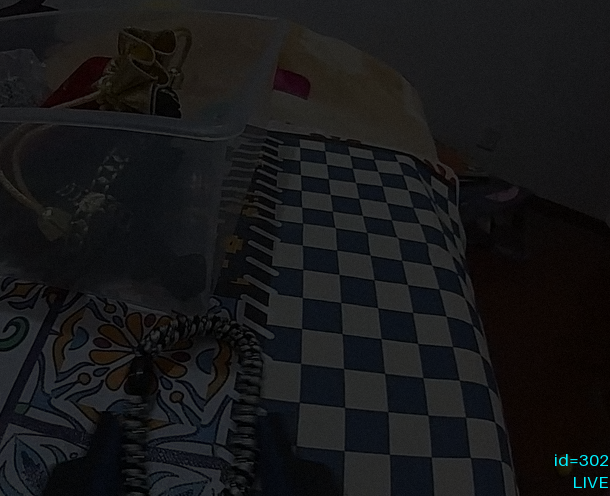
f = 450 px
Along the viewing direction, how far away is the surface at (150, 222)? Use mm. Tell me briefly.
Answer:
Maybe 121 millimetres.
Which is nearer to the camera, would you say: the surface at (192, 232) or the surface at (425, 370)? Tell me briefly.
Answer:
The surface at (192, 232) is nearer.
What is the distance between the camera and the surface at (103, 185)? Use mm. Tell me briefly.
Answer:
112 millimetres, roughly.
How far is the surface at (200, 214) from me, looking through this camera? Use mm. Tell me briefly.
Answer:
Close to 118 millimetres.
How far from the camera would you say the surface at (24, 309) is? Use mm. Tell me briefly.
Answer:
135 millimetres or so.
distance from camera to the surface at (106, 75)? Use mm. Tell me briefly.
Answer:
Depth: 138 millimetres.
